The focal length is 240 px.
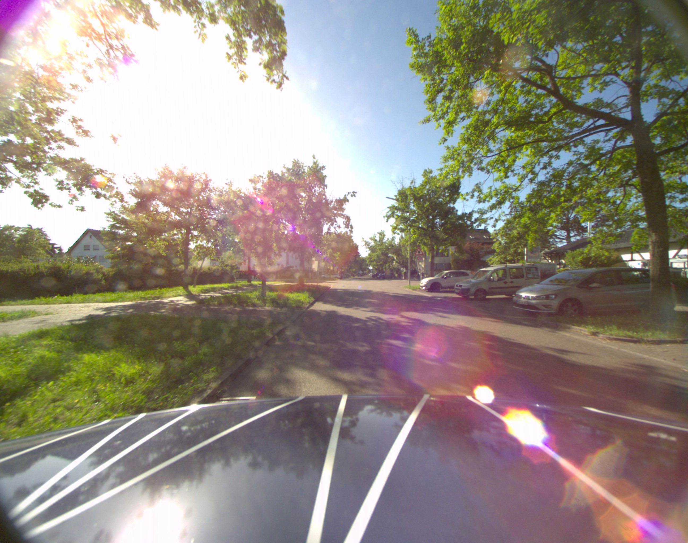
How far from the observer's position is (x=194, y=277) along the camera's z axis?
92.3ft

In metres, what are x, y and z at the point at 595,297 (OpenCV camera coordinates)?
(7.62, 0.71, 7.35)

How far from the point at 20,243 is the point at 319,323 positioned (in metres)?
93.4

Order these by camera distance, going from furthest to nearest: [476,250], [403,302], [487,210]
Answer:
[476,250]
[403,302]
[487,210]

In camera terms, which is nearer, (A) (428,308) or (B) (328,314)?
(B) (328,314)

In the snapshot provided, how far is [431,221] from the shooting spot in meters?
19.7

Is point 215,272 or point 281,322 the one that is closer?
point 281,322

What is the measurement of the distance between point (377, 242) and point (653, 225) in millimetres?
49120

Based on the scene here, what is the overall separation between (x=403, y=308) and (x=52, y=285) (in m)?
22.2

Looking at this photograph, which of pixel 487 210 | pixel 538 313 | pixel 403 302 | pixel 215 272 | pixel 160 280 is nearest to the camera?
pixel 538 313

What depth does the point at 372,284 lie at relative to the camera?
2865 centimetres

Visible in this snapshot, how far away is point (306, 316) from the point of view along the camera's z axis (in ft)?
30.7

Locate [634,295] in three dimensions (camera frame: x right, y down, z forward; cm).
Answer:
(871, 63, 729)

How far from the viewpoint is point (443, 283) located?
58.3 ft

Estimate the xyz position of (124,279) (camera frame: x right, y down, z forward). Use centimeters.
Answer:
(-1920, 43, 2097)

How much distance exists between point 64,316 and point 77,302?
5329mm

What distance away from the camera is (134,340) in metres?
5.35

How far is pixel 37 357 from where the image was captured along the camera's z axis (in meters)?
4.18

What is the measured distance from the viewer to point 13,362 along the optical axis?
3.98 m

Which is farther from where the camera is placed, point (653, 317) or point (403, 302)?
point (403, 302)

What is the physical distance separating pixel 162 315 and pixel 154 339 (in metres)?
3.89

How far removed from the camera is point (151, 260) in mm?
34249

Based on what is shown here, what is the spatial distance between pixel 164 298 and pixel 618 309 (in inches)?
741
